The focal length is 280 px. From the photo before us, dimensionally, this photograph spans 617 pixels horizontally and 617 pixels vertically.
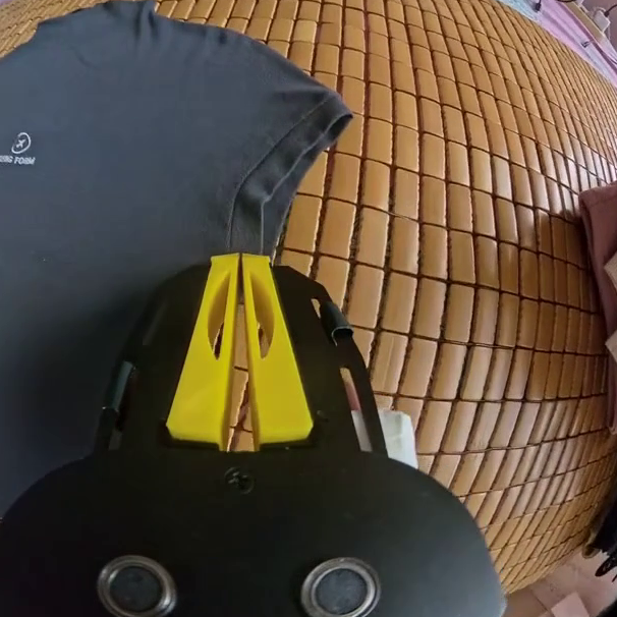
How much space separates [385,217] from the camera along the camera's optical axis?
182 millimetres

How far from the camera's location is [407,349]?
181 mm

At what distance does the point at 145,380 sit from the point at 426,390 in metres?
0.172

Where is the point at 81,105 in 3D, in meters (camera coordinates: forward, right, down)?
(0.159, -0.202, -0.184)

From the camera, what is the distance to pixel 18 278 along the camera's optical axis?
0.146m

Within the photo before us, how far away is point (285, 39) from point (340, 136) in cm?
11.9

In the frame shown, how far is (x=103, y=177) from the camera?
0.162 m

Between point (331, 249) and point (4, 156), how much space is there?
0.333 metres

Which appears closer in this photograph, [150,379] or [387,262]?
[150,379]

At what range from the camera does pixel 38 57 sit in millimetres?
144

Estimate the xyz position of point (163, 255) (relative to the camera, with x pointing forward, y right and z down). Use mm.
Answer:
(164, -93, -33)

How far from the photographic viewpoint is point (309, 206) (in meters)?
0.176

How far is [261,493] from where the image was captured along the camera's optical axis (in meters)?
0.048

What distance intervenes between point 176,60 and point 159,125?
0.077 metres

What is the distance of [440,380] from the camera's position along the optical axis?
184 millimetres

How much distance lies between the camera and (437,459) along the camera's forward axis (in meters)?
0.184

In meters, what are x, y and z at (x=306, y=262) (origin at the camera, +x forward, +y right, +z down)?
(0.174, -0.001, -0.028)

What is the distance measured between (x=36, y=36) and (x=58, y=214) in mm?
325

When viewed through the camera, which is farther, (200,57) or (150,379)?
(200,57)

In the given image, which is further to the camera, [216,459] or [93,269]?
[93,269]

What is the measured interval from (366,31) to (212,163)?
208 mm
